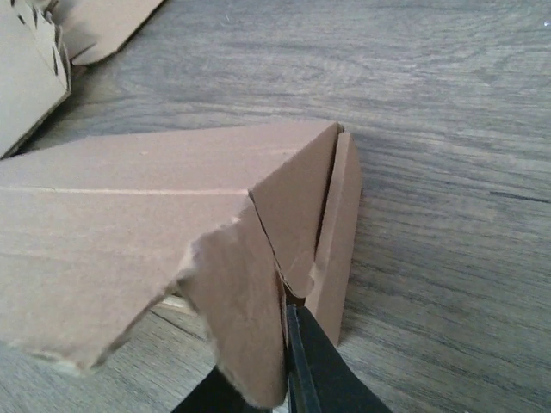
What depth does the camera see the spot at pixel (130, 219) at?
8.1 centimetres
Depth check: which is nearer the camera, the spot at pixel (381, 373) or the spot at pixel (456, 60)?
The spot at pixel (381, 373)
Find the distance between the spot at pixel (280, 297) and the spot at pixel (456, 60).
20.1 centimetres
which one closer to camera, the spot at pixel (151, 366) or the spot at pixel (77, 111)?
The spot at pixel (151, 366)
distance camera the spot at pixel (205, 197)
8.4 centimetres
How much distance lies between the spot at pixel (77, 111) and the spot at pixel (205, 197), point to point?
33.4 centimetres
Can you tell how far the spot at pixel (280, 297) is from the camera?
9.0 centimetres
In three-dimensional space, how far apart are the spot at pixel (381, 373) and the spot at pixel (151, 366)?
12.7 centimetres
